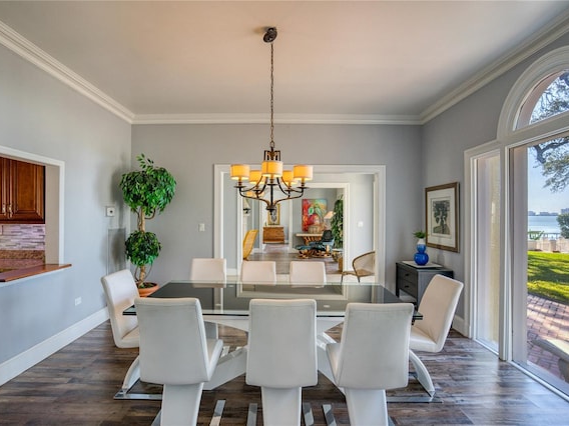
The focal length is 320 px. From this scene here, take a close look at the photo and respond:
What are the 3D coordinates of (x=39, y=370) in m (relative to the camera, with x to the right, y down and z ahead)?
(-2.14, 1.38, 2.75)

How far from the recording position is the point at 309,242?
11765 millimetres

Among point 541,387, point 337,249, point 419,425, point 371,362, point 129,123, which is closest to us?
point 371,362

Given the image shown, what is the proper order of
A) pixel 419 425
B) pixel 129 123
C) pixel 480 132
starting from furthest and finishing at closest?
pixel 129 123
pixel 480 132
pixel 419 425

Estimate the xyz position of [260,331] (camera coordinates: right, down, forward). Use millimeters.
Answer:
(-131, 651, 1762)

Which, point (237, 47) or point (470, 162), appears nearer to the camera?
point (237, 47)

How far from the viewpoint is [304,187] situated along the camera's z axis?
2.69 metres

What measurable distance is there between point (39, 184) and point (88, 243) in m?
0.84

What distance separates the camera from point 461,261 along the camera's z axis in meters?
3.78

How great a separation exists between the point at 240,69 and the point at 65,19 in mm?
1454

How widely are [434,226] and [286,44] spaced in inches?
120

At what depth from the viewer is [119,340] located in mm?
2422

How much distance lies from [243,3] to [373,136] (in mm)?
3017

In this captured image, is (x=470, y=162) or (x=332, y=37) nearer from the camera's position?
(x=332, y=37)

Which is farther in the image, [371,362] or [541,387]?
[541,387]

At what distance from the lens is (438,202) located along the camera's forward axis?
14.1 feet

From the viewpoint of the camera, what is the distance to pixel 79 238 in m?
3.53

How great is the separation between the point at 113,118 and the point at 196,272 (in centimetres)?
244

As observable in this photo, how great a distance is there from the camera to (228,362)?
94.1 inches

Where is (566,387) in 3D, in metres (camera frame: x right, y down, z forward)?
(2.17, 1.35, 2.54)

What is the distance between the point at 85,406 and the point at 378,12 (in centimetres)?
351

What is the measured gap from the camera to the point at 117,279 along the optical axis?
8.62 feet

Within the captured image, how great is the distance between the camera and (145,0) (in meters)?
2.15
